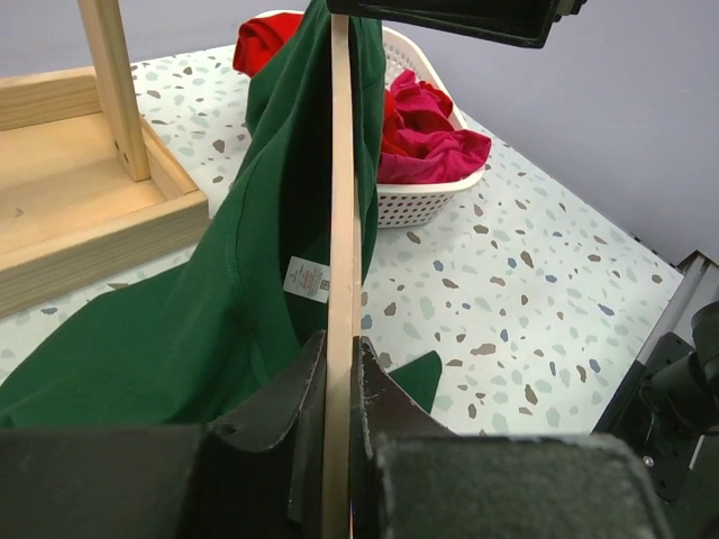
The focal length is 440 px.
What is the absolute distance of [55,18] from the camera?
0.53 meters

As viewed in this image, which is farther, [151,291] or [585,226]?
[585,226]

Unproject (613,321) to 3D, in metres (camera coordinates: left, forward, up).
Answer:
(-0.292, 0.514, -0.058)

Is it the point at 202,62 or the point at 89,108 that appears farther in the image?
the point at 202,62

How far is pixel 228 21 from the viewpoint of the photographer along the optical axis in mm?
689

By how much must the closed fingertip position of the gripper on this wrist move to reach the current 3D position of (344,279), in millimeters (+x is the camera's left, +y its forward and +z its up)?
(-2, -20, 23)

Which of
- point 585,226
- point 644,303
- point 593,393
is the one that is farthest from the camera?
point 585,226

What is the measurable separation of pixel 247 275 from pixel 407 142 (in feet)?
1.02

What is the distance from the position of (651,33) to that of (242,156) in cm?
54.0

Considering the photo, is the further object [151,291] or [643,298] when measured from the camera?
[643,298]

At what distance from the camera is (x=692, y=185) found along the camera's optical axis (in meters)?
0.59

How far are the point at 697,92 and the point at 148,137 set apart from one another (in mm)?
653

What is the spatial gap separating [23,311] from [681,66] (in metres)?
0.76

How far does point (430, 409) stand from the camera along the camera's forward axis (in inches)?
15.15

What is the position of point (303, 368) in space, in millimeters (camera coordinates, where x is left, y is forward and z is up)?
(16, 109, -24)

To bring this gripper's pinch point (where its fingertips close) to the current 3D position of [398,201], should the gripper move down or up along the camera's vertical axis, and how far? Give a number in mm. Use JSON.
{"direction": "up", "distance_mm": 98}

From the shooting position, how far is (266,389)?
0.314 ft

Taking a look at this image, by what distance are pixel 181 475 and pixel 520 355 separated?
454mm

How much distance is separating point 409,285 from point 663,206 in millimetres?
431

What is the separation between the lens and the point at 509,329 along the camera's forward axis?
468 mm

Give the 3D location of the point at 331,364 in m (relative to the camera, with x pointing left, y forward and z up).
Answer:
(0.009, 0.117, -0.024)

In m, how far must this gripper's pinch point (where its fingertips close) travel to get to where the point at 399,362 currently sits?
0.27

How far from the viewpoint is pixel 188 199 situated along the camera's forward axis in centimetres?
39.8

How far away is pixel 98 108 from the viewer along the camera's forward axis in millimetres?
498

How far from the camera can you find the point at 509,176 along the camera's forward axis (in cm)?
64.3

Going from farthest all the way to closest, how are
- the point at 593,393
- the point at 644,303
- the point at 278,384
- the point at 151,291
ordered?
1. the point at 644,303
2. the point at 593,393
3. the point at 151,291
4. the point at 278,384

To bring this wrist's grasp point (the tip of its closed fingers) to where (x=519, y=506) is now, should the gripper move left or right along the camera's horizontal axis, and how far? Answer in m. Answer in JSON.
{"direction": "right", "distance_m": 0.019}
